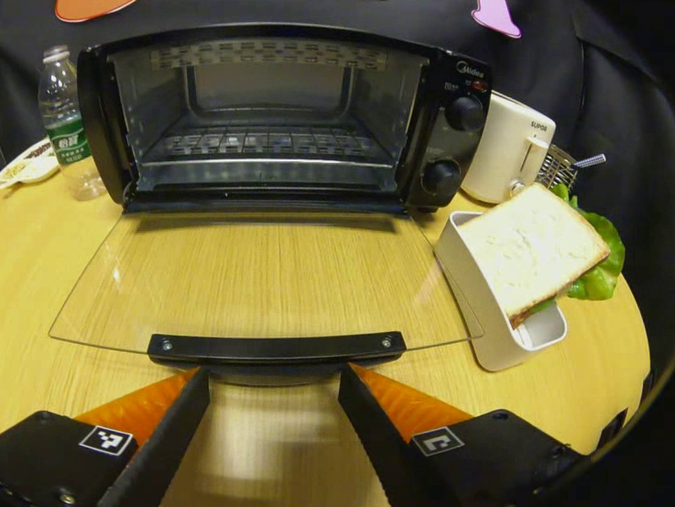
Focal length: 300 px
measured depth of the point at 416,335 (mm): 196
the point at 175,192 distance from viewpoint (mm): 225
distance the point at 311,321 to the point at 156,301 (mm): 115
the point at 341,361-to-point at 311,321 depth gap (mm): 41
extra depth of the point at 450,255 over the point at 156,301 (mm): 44
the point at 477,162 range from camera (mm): 309
